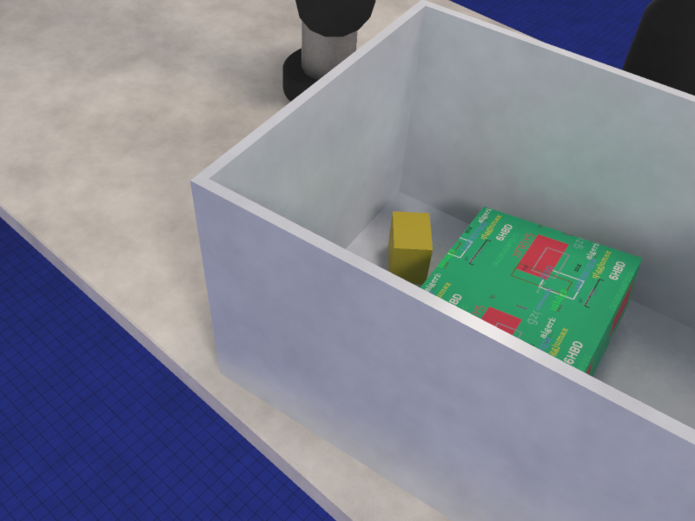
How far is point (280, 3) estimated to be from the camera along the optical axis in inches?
40.94

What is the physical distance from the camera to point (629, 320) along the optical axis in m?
0.66

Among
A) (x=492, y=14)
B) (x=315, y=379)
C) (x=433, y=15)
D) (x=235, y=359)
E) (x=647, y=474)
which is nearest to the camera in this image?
(x=647, y=474)

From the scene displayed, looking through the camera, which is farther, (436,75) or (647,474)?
(436,75)

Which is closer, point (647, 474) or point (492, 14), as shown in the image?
point (647, 474)

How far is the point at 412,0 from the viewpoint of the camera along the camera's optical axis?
1.07 metres

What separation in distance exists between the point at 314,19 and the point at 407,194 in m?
0.22

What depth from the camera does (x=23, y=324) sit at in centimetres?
140.6

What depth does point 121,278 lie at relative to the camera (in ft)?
2.19

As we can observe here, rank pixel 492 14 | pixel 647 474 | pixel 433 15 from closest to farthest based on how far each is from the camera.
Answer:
pixel 647 474
pixel 433 15
pixel 492 14

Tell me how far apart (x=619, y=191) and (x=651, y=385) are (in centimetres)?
17.3

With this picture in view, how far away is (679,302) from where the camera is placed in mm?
647

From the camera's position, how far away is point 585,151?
0.60 meters

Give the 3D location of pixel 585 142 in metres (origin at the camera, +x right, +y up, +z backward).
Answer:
(0.205, 0.101, -0.600)

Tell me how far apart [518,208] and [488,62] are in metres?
0.15

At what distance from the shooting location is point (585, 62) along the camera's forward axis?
0.56 metres

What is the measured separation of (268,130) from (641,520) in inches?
13.10

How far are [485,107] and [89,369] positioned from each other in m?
1.01

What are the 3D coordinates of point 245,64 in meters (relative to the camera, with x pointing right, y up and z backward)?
(-0.135, 0.260, -0.924)

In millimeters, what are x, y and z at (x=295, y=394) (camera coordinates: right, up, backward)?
(-40, -105, -543)

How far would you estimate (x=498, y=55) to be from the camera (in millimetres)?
596

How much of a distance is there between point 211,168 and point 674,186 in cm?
38.2
